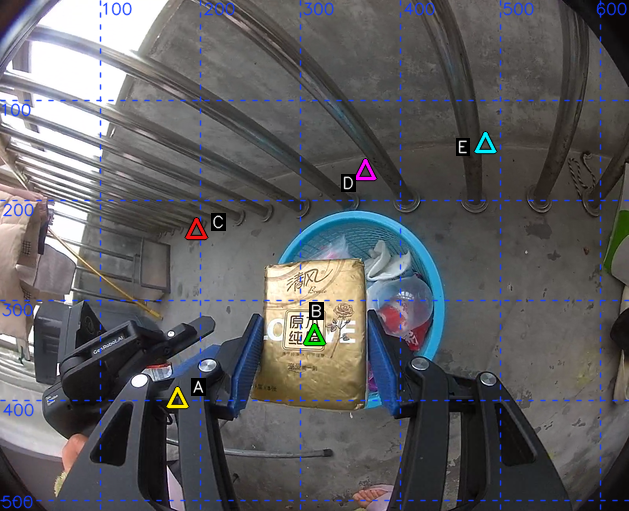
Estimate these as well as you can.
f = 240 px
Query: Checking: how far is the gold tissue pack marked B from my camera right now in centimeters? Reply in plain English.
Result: The image puts the gold tissue pack marked B at a depth of 10.2 cm.
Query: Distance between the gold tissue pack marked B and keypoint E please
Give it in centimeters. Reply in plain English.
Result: The 3D distance between the gold tissue pack marked B and keypoint E comes to 52.2 cm.
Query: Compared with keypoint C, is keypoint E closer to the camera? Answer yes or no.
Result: yes
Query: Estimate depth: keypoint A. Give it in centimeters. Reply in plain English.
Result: Along the camera's viewing axis, keypoint A is 6.0 cm out.
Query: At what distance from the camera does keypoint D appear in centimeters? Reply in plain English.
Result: From the lens, keypoint D is about 56.8 cm away.
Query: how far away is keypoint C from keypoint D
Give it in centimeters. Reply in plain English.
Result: The straight-line distance between keypoint D and keypoint C is 86.4 cm.
